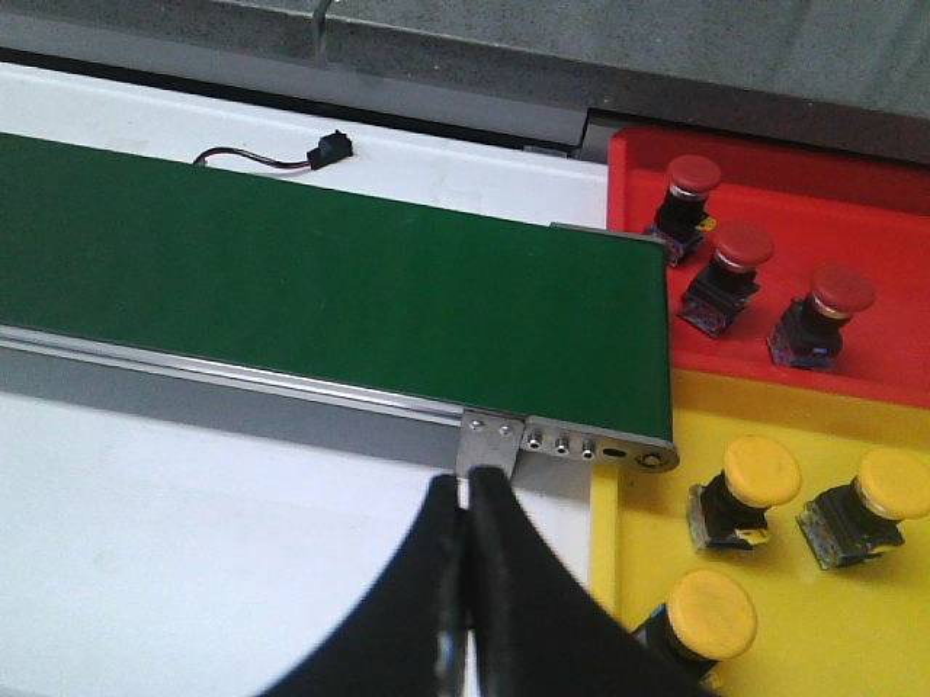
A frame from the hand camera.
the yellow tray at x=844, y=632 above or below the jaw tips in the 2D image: below
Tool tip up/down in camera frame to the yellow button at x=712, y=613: down
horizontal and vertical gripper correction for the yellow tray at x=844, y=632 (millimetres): 199 to the right and 212 down
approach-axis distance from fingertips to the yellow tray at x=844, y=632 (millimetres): 205
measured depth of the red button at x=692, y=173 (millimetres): 497
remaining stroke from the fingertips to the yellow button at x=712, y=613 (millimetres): 149
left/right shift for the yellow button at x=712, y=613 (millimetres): 103 to the right
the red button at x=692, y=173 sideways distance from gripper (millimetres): 154 to the right
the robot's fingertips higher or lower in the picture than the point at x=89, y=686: higher
